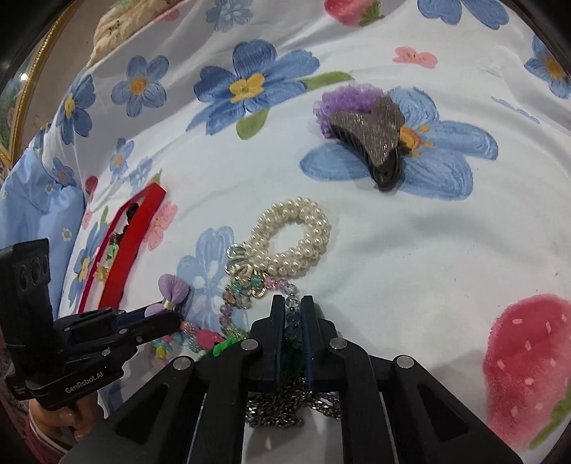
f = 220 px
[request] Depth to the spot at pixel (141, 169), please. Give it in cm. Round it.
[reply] about 41 centimeters
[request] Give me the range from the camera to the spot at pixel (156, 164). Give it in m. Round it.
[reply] about 0.38 meters
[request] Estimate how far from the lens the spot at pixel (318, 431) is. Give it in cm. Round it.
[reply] about 8 centimeters
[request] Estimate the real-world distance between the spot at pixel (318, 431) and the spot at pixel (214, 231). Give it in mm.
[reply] about 180 millimeters
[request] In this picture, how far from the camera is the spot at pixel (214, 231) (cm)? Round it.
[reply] about 20 centimeters
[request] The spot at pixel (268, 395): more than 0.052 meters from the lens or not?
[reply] yes
